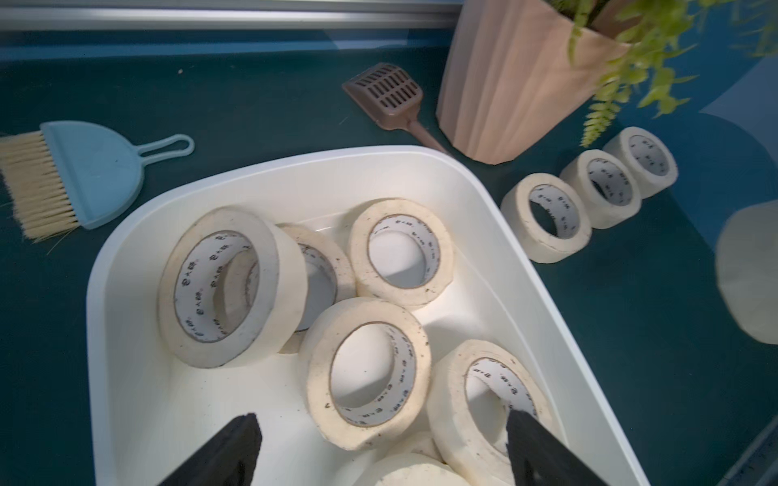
The gap between the jaw tips and the brown slotted scoop at <382, 90> is about 37 centimeters.
The gap between the jaw tips and the masking-tape roll at <209, 338> is about 17 centimeters.
